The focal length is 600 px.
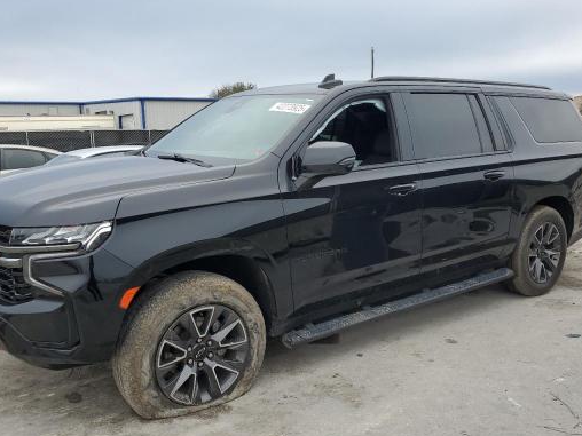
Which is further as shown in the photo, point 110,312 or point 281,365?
point 281,365

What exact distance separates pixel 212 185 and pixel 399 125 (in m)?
1.59

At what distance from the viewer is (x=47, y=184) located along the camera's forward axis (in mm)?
3273

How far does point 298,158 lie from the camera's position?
362cm

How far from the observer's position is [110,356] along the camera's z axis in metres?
3.10

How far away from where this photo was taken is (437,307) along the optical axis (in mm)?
5284

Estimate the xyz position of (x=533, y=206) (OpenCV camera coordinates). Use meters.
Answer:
(2.12, -0.10, 5.23)

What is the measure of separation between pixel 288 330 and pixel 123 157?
1638 millimetres

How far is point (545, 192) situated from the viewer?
17.2ft

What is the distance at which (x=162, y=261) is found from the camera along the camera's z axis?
10.1ft

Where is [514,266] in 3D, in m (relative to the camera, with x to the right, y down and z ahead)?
(1.97, 0.42, 5.26)

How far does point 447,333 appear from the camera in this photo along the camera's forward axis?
4.62 m

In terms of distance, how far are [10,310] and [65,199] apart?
2.04 ft

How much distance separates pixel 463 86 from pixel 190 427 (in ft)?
11.1

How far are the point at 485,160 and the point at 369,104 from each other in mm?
1195

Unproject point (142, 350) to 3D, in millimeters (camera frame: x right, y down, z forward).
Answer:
(-775, 694, 3096)

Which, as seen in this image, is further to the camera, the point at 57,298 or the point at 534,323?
the point at 534,323

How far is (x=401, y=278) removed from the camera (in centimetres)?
419

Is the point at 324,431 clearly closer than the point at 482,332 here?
Yes

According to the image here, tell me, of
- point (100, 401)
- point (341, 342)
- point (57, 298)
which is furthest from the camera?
point (341, 342)

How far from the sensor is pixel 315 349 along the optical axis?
14.2 feet

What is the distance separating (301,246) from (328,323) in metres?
0.60

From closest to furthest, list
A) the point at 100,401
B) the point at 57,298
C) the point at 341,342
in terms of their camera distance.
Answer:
the point at 57,298 < the point at 100,401 < the point at 341,342
